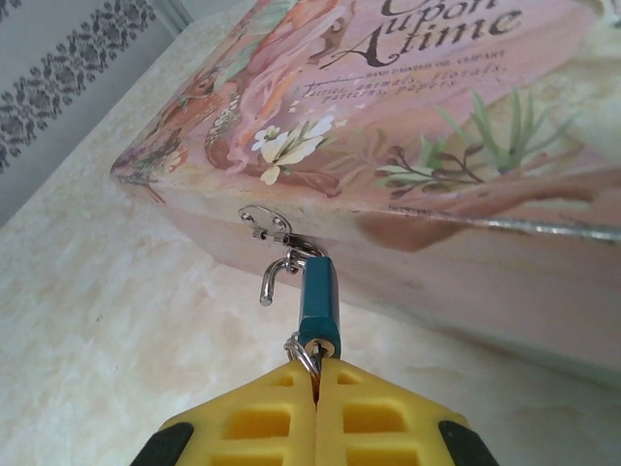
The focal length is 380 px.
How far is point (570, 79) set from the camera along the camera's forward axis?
0.086 m

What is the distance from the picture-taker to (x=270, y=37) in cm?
20.2

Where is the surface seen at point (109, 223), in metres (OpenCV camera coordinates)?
(-0.195, -0.013, 0.367)

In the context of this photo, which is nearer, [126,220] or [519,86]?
[519,86]

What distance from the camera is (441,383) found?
144 millimetres

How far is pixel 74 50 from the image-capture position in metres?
0.636

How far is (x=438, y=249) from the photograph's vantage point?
0.092m

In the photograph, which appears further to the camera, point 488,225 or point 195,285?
point 195,285

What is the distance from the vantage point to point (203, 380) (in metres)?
0.200

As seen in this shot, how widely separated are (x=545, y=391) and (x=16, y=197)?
0.724 metres

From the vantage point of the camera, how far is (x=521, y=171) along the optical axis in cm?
7.8

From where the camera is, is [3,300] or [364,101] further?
[3,300]

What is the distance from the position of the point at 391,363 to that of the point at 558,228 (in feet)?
0.343

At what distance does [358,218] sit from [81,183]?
0.488 metres

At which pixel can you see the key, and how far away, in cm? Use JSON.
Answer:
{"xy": [309, 354], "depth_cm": 8.8}

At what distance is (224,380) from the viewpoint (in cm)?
19.3

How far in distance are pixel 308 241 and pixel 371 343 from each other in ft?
0.209

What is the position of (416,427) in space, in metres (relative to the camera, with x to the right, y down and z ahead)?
(0.017, 0.031, 0.062)
